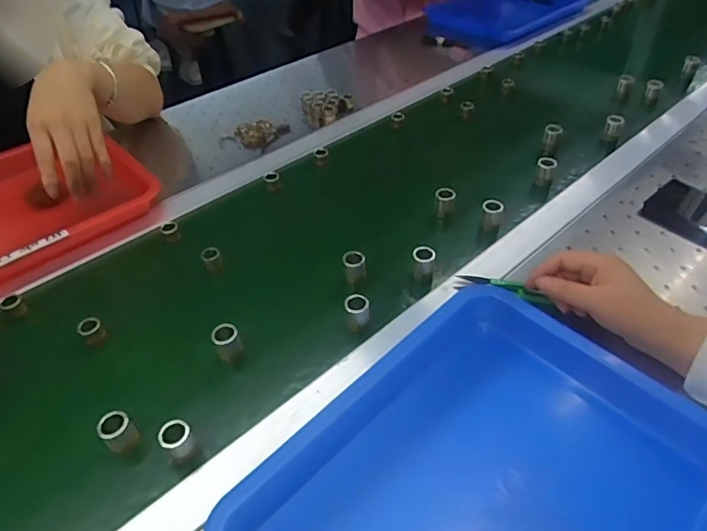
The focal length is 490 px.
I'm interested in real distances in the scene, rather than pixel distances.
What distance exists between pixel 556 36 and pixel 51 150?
0.94 m

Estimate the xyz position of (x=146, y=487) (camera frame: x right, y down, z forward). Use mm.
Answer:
(-160, 171, 382)

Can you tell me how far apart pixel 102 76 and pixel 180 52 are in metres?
1.89

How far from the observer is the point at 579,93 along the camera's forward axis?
810 millimetres

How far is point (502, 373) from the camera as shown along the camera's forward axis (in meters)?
0.43

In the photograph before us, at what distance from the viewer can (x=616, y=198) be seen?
60.1 centimetres

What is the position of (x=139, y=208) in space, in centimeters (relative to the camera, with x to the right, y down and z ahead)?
(-25.8, -6.8, 59.6)

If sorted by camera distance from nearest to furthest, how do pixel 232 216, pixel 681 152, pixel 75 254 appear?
pixel 75 254, pixel 232 216, pixel 681 152

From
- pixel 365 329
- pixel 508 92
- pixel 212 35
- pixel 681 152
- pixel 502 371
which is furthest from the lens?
pixel 212 35

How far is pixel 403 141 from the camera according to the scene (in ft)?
2.44

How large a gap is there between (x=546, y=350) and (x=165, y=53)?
2382 millimetres

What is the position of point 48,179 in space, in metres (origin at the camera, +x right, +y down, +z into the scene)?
(-0.330, -0.093, 0.536)

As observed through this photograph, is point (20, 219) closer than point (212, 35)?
Yes

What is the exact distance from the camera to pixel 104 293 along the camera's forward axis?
511 millimetres

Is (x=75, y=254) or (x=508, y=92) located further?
(x=508, y=92)

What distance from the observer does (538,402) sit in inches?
16.22

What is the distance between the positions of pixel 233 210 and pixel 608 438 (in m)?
0.46

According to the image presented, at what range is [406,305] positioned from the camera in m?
0.49

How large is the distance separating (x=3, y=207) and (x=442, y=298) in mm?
544

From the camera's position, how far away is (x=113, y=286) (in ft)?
1.70

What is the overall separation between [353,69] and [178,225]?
0.61 m

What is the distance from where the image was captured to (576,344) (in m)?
0.42
